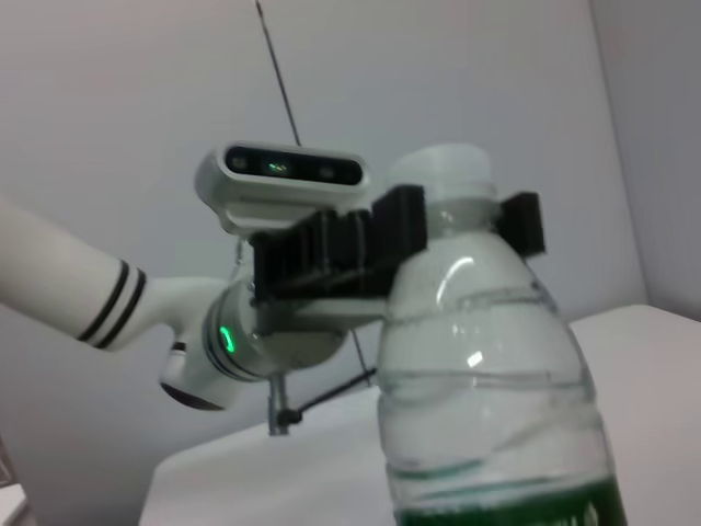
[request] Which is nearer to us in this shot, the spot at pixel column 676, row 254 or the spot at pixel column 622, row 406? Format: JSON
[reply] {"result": "spot at pixel column 622, row 406"}
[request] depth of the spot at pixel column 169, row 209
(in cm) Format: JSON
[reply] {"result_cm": 72.5}
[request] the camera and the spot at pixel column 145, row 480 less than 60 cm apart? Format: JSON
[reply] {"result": false}
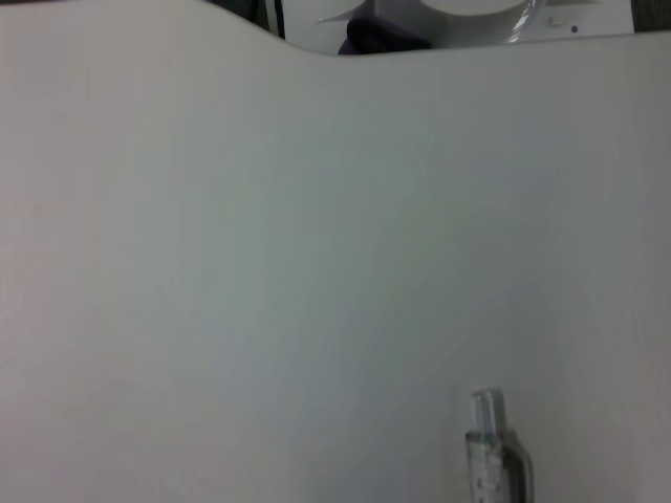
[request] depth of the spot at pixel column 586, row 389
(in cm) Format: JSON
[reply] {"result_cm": 18.8}
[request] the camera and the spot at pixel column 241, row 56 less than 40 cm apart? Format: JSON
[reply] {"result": true}
